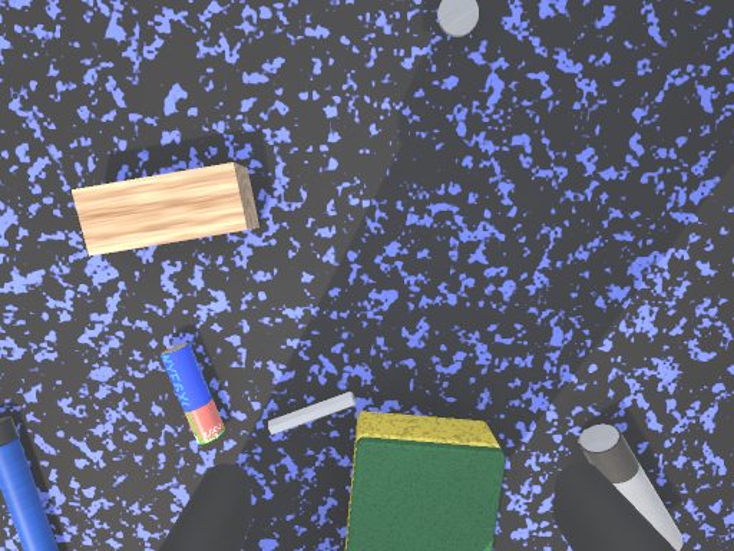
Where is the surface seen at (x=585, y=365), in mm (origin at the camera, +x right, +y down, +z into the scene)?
(115, 47, 214)

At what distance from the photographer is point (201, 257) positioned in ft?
0.67

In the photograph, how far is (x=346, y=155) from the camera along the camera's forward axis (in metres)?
0.20

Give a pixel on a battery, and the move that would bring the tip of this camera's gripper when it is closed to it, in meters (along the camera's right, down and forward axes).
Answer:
(192, 392), offset (-0.094, 0.008, 0.108)

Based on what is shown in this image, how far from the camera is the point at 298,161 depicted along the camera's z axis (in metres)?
0.20

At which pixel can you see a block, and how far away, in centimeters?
(167,208), 17.8 centimeters

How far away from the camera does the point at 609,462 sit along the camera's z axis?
0.656ft

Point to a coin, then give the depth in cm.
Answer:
(458, 16), 18.6 cm

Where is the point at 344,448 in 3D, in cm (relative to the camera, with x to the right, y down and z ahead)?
(-1.2, 9.4, 22.0)

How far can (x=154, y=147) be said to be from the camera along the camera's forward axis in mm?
196

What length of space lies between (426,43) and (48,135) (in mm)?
186

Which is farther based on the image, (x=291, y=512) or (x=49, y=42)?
(x=291, y=512)

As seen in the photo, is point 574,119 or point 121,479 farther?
point 121,479

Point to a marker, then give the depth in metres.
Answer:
(22, 492), 0.211 metres

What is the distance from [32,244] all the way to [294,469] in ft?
0.58

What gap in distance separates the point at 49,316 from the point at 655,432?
1.069 ft

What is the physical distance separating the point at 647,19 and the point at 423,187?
128 mm

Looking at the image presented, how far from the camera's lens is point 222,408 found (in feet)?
0.71

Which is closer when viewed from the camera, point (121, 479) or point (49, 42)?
point (49, 42)

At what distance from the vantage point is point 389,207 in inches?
7.90

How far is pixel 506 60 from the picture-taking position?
19.1 cm

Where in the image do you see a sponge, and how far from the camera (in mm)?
[423, 484], 188 mm
